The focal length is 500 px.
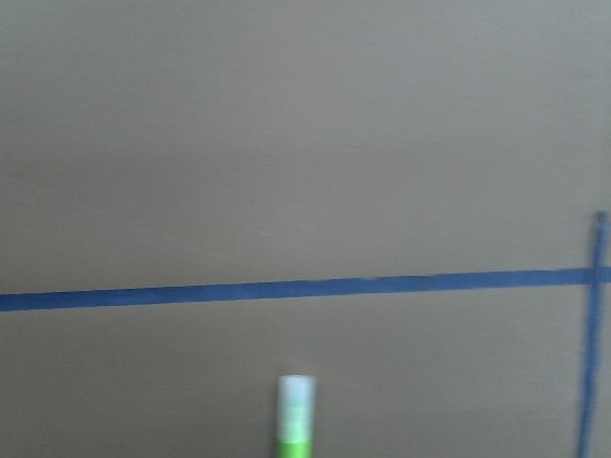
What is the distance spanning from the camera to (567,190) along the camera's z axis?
0.979 feet

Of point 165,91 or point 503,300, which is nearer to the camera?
point 165,91

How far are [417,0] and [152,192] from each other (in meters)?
0.18

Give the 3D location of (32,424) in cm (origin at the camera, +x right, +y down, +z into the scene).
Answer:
(-16.6, 11.9, 29.6)

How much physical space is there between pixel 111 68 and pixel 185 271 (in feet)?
0.40

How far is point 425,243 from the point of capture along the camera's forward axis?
29.7 cm

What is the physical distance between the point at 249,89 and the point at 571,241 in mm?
209

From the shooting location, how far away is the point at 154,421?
299 millimetres

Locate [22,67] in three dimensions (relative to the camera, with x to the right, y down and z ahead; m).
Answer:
(-0.158, -0.090, 0.277)

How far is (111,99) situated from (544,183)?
0.25 meters

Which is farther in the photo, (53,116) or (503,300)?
(503,300)

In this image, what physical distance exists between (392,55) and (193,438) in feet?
0.83

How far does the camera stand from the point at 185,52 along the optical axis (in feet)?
0.92

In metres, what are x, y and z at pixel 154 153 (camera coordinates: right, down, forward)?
(-0.086, -0.043, 0.285)

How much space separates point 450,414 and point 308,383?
9.0 centimetres

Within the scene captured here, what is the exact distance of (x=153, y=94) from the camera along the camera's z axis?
282 millimetres

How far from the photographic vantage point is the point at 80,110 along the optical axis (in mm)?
281

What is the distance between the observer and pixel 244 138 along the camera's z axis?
0.939ft

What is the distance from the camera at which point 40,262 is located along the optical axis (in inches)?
11.31

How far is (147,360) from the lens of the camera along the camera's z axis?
0.29m
